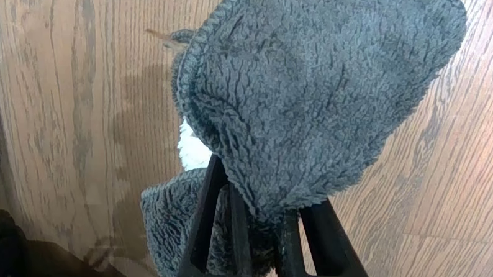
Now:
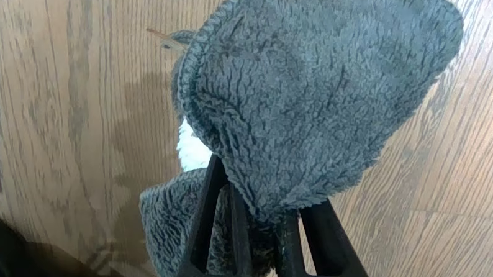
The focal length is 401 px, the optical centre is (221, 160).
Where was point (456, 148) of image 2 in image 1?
[448, 175]
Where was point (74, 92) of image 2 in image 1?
[78, 123]
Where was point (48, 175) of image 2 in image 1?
[53, 200]
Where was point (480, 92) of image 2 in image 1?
[472, 123]
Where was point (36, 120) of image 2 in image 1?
[41, 148]
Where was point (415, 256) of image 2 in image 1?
out of view
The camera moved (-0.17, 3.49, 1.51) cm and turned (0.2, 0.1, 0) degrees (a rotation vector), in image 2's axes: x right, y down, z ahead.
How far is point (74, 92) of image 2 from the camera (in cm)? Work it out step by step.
Same point in image 1: (78, 123)
Lens distortion: small
Without the rotation = (78, 123) rotated by (-0.2, -0.1, 0) degrees = (77, 124)
Shift in y = 124 − 92 = 32 px
Pixels from centre = 124 − 160 = -36 px
Depth = (focal length × move down − pixels from centre × move ahead) ÷ shift = (401 × 3.49 − (-36) × 1.51) ÷ 32 = (1399.49 − (-54.36)) ÷ 32 = 1453.85 ÷ 32 = 45.4 cm
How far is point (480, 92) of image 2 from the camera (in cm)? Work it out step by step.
Same point in image 1: (472, 123)
Lens distortion: too large to triangulate
Estimated depth ≈ 44.1 cm
